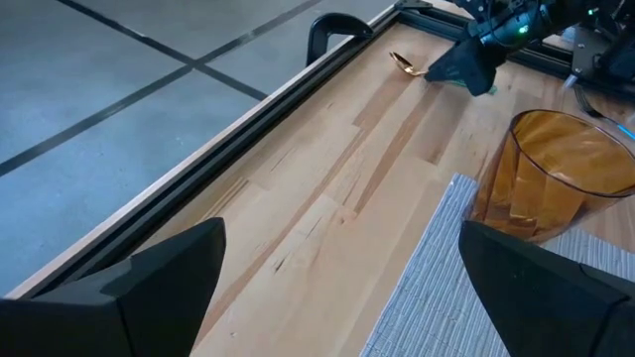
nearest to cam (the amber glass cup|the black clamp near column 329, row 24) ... amber glass cup
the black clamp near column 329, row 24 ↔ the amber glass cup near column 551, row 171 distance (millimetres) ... 390
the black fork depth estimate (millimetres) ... 502
